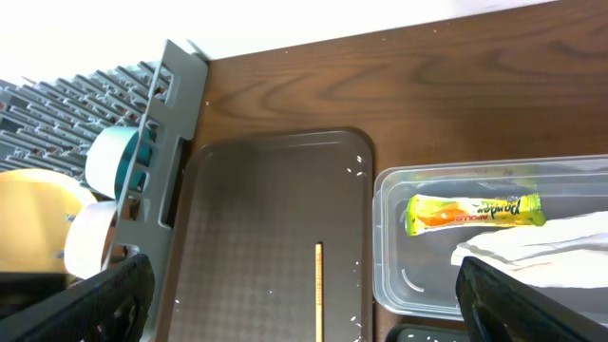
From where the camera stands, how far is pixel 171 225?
485mm

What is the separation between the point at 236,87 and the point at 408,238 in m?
0.38

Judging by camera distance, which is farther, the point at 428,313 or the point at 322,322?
the point at 322,322

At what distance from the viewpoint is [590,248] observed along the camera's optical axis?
11.81 inches

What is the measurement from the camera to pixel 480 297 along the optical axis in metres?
0.08

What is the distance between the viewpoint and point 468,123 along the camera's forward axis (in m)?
0.39

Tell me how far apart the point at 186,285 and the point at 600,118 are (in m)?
0.56

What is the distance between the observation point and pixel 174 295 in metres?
0.45

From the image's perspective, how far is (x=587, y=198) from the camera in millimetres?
318

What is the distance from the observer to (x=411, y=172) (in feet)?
1.27

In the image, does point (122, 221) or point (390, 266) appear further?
point (122, 221)

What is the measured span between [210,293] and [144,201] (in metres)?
0.16

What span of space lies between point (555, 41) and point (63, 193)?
0.72 m

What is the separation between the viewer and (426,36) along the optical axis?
0.45 meters

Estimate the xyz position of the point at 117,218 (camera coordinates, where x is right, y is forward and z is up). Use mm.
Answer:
(-241, 401, -64)

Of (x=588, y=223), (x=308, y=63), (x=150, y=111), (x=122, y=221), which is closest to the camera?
(x=588, y=223)

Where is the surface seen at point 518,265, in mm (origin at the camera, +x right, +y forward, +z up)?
(219, 308, -97)
